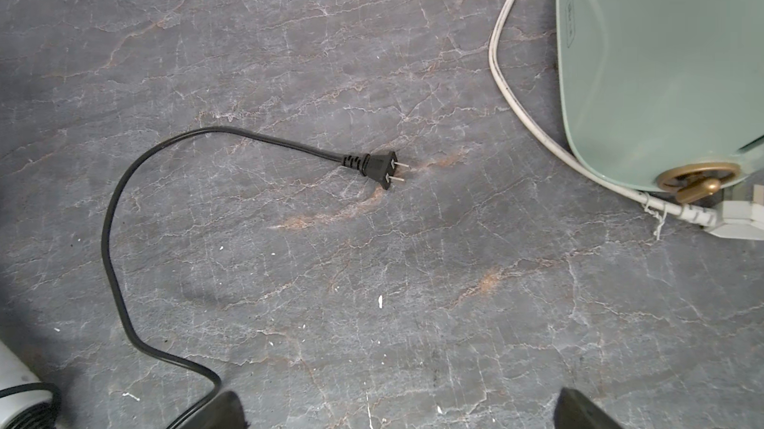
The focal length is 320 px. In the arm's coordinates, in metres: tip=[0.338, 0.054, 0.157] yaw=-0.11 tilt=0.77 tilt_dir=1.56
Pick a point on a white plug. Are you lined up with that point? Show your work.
White plug: at (745, 220)
Where the gripper would land if it went straight down: (422, 361)
Error right in the image ≈ 0.216 m
Error up in the image ≈ 0.088 m
Image right, in the arm's axes = (cos(yaw), sin(yaw)) = (cos(-0.11), sin(-0.11)) = (0.994, -0.110)
Image up, in the arm's axes = (-sin(yaw), cos(yaw)) = (0.110, 0.994)
Move = error right * image right + error up * image up = 0.216 * (0.994, -0.110) + 0.088 * (0.110, 0.994) = (0.224, 0.064) m
Target = tip + move = (0.338, 0.054) + (0.224, 0.064) = (0.562, 0.118) m
Length of the move = sqrt(0.224^2 + 0.064^2) = 0.233 m
Lined up (within 0.02 m)? 0.233 >= 0.02, so no
